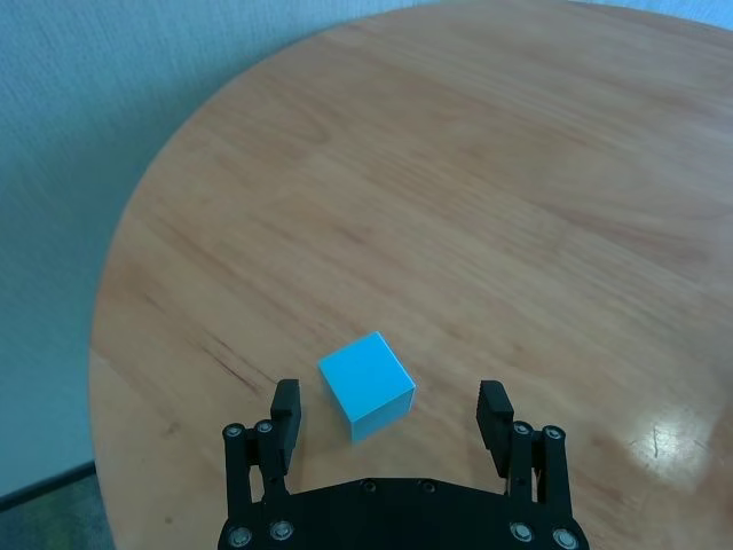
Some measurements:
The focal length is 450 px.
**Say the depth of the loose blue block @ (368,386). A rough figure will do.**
Approx. 18 cm.

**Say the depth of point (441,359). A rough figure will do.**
Approx. 22 cm.

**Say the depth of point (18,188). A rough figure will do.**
Approx. 40 cm.

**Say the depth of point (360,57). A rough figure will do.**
Approx. 38 cm.

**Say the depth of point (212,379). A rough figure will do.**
Approx. 21 cm.

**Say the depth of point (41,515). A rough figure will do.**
Approx. 84 cm.

